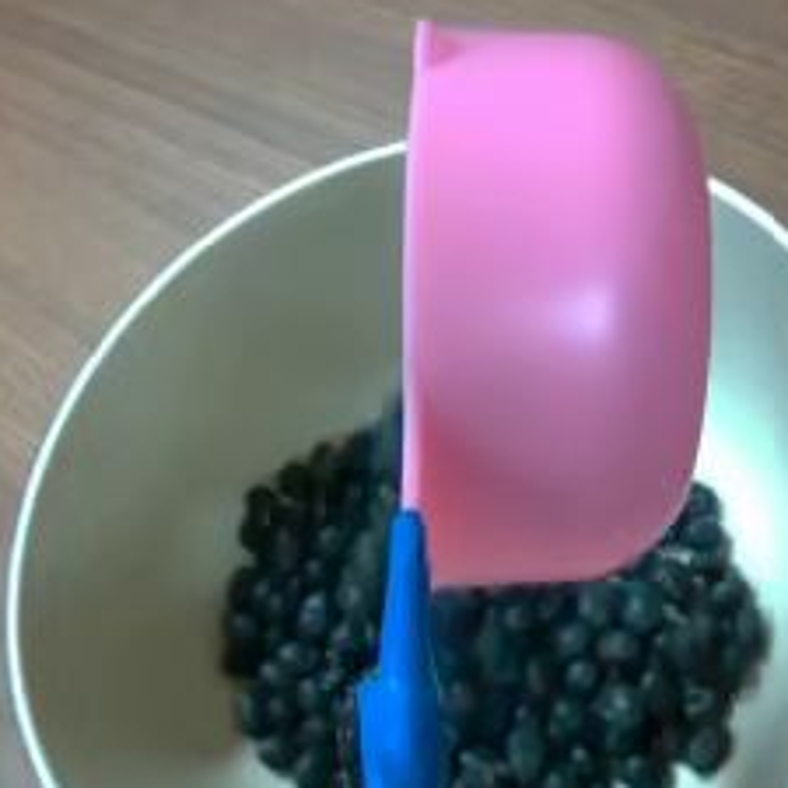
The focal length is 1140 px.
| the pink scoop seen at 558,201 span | 6.6 centimeters |
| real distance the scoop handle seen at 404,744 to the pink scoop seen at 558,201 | 6.9 centimeters |
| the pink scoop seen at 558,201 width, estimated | 3.5 centimeters |
